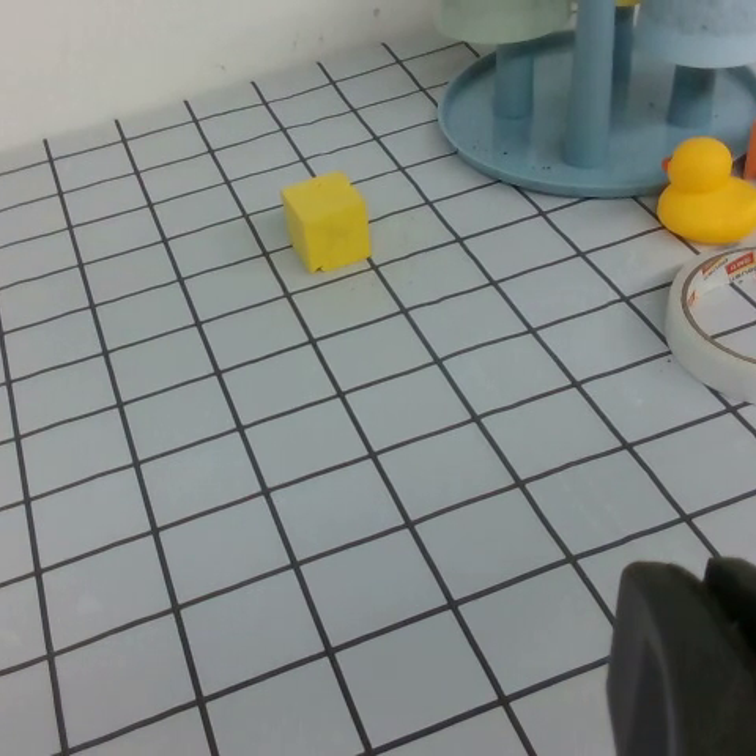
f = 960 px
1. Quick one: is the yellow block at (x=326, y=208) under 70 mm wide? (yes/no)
yes
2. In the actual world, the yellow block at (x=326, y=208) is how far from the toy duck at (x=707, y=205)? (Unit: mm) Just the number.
185
